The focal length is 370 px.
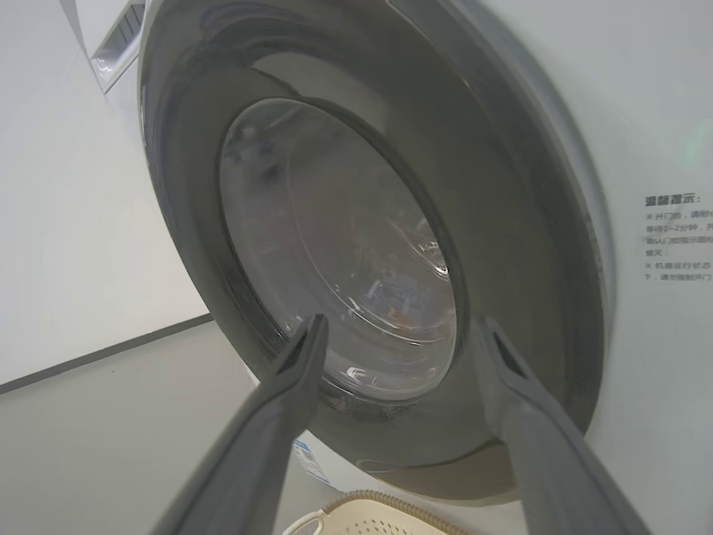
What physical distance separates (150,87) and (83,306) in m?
1.810

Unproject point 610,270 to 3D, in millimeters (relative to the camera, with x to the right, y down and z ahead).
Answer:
(146, 1, 198)

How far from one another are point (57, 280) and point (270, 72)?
6.316ft

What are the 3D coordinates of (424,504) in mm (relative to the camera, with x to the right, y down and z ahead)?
(84, 302, 436)

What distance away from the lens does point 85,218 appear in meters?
1.652

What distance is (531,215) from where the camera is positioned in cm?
16.9

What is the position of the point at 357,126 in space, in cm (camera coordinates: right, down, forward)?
(0.0, -8.8, 23.5)

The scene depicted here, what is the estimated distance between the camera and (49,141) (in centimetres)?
154.5

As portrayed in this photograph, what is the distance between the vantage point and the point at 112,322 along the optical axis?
5.888 ft

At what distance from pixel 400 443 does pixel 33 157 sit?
1.901 metres

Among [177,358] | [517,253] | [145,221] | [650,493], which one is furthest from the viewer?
[145,221]

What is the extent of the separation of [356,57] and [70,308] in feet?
6.704

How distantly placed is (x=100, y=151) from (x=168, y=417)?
1155 millimetres

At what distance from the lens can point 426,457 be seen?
0.318 metres

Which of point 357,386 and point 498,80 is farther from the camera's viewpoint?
point 357,386

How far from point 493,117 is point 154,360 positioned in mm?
1700

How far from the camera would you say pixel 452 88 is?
169 mm

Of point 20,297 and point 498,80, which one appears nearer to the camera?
point 498,80

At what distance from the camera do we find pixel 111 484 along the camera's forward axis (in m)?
0.897

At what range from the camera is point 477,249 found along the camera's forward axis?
203 millimetres

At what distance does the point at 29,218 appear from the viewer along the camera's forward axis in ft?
5.240

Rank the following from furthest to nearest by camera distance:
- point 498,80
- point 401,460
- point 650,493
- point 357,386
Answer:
point 357,386
point 401,460
point 650,493
point 498,80

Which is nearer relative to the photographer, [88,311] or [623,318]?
[623,318]
